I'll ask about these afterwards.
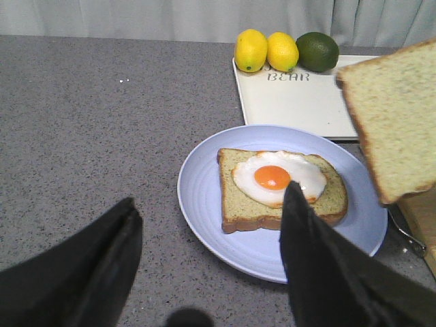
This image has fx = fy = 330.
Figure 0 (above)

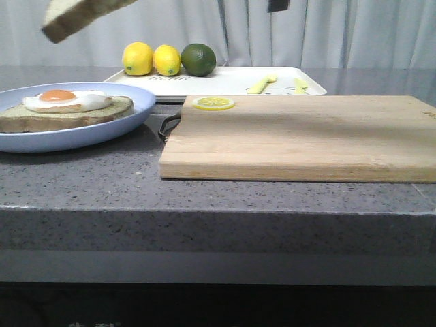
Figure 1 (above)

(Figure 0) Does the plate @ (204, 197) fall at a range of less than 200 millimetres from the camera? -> No.
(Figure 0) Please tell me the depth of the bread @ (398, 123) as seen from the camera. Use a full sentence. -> Measured from the camera, the bread @ (398, 123) is 264 millimetres away.
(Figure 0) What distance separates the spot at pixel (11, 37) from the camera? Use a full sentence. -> Relative to the camera, the spot at pixel (11, 37) sits at a depth of 704 millimetres.
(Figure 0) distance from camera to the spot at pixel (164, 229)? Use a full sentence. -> The camera is separated from the spot at pixel (164, 229) by 357 millimetres.
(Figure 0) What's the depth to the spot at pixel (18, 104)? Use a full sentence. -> From the lens, the spot at pixel (18, 104) is about 521 millimetres away.
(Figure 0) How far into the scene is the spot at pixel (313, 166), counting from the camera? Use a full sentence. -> The z-distance from the camera to the spot at pixel (313, 166) is 395 millimetres.
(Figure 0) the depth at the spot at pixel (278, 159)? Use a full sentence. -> Along the camera's viewing axis, the spot at pixel (278, 159) is 401 millimetres out.
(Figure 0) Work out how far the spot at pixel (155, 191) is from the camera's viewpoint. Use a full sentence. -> Relative to the camera, the spot at pixel (155, 191) sits at a depth of 397 millimetres.
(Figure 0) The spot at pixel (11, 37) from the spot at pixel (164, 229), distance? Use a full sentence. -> The distance from the spot at pixel (11, 37) to the spot at pixel (164, 229) is 602 millimetres.
